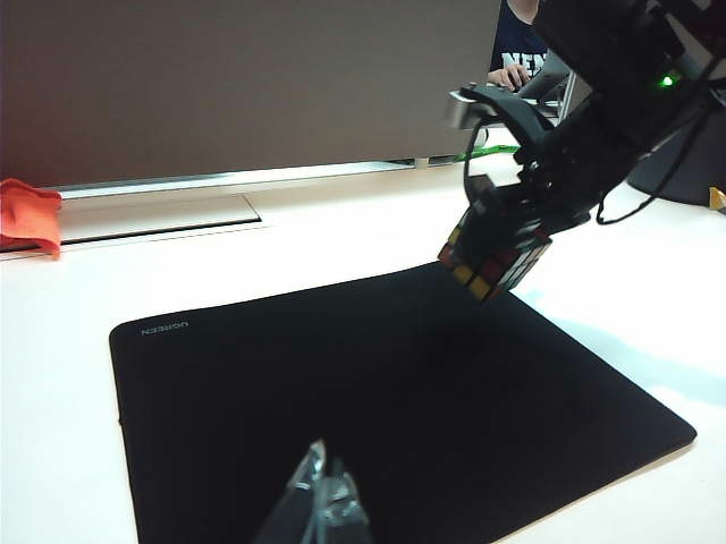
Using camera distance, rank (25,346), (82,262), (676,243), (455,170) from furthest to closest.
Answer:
(455,170) > (676,243) > (82,262) > (25,346)

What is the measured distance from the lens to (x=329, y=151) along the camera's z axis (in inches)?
30.55

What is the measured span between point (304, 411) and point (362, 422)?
0.041m

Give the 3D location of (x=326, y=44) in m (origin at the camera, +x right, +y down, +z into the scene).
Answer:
(-0.063, -0.308, 0.697)

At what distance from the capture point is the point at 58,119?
1.968 ft

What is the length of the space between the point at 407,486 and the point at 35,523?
20.4 cm

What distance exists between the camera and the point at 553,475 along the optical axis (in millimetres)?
324

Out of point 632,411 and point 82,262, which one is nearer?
point 632,411

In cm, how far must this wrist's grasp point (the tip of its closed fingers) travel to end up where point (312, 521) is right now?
21.1

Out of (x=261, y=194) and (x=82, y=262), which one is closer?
(x=82, y=262)

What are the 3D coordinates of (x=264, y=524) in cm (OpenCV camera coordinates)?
(-5.9, 13.7, 28.2)

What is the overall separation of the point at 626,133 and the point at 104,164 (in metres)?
0.590

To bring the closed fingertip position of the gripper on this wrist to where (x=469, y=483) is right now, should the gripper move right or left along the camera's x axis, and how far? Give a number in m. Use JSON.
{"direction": "right", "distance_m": 0.068}

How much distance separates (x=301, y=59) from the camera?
692mm

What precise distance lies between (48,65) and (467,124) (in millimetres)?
478

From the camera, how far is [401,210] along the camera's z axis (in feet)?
2.297

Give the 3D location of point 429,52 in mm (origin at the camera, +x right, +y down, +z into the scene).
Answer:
(84, -329, 771)

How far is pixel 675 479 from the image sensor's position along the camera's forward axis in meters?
0.333

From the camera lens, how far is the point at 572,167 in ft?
1.157

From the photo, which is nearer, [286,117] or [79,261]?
[79,261]

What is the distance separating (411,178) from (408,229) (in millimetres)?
198

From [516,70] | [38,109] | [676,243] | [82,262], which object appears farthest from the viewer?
[516,70]

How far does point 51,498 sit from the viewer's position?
289 millimetres

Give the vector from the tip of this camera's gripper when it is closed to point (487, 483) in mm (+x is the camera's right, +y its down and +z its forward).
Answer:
(79, 90, 220)

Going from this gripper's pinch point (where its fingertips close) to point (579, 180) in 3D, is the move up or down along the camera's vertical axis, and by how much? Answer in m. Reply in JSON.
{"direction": "up", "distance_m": 0.101}

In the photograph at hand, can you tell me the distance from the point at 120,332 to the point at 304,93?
434 mm

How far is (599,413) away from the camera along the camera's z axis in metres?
0.377
